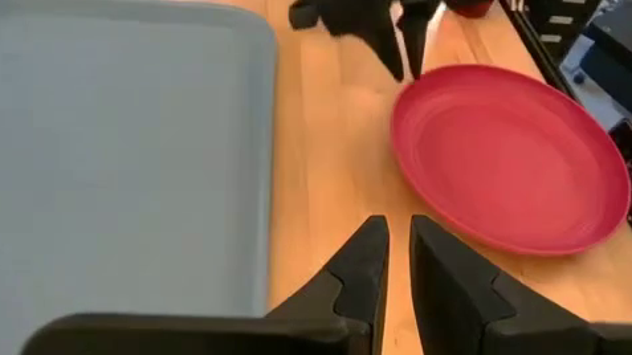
How much deeper does point <464, 93> sit in the image than point <19, 213>?
Around 12.7 centimeters deeper.

the depth at point <341, 138>?
I'd say 44.2 centimeters.

how much farther is point <24, 47> compared to point <627, 162>
Depth difference is 7.8 centimeters.

hey which is further back, point <425, 147> or point <493, 240>
My answer is point <425, 147>.

What is the true 3D distance from point <464, 93> to point <341, 138>?
roughly 17.7 centimeters

